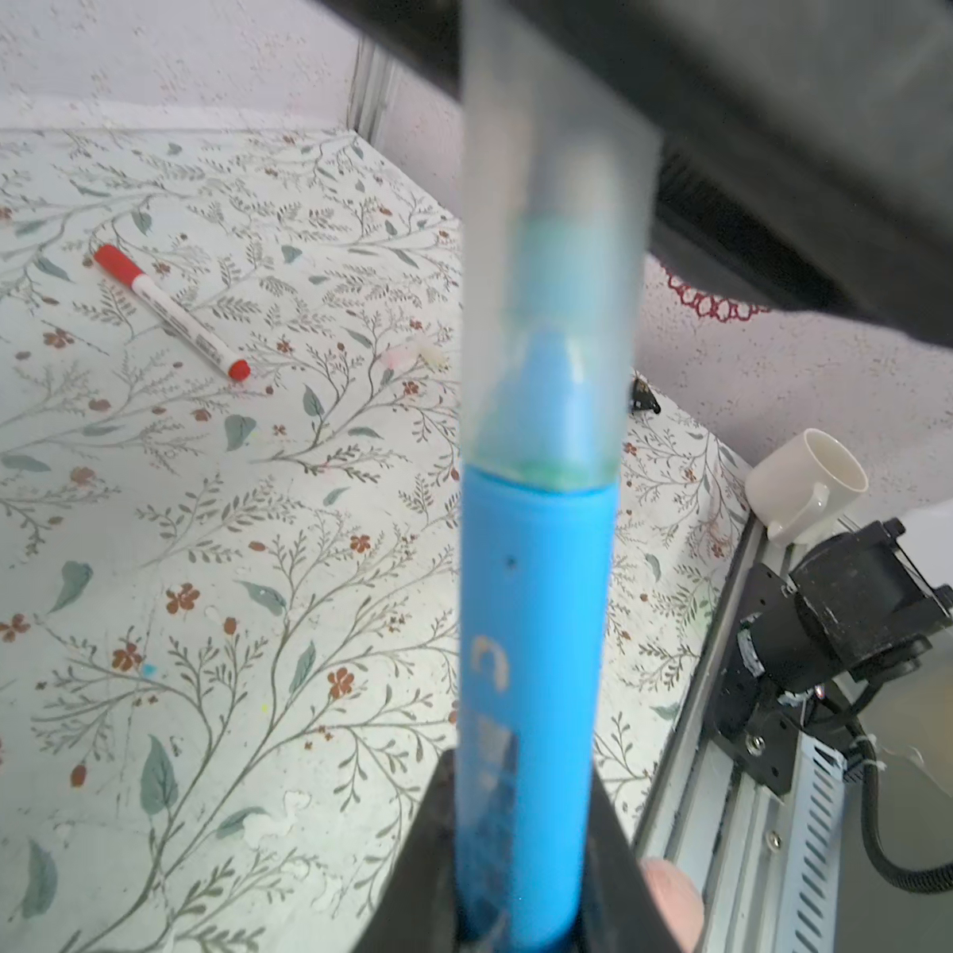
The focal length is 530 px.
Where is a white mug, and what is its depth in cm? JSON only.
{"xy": [804, 481], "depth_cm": 53.2}
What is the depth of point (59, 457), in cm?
31.0
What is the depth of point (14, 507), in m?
0.284
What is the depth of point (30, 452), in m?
0.304
